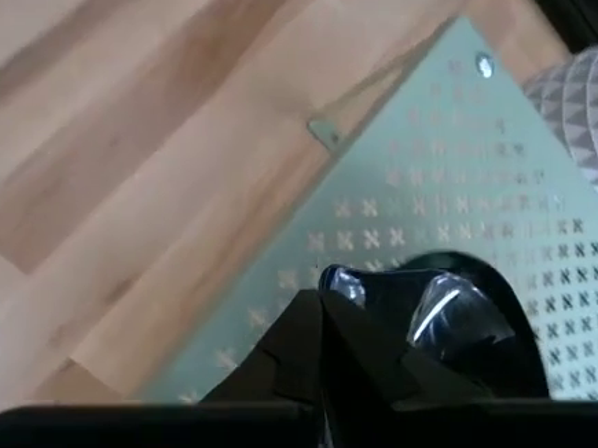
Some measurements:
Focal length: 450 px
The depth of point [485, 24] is 15 inches.
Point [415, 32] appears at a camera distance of 14 inches.
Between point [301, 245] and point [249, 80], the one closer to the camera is point [301, 245].
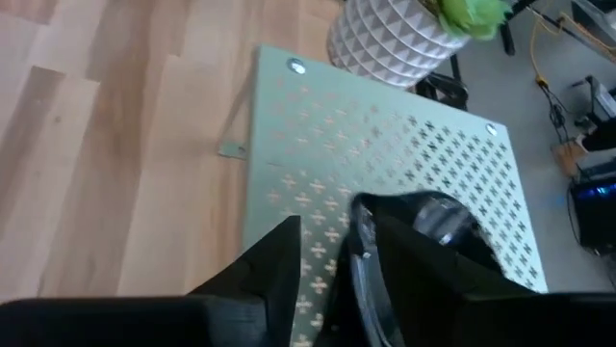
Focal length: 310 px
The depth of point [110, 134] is 10 inches.
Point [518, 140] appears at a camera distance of 84 inches.
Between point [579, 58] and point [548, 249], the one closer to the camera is point [548, 249].
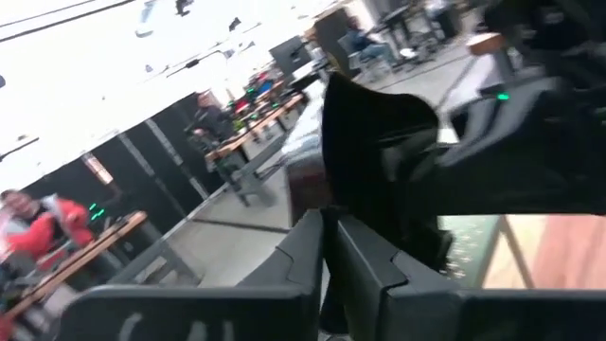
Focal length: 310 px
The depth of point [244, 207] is 151 inches.
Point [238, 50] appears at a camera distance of 178 inches.
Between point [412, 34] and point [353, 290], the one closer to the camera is point [353, 290].
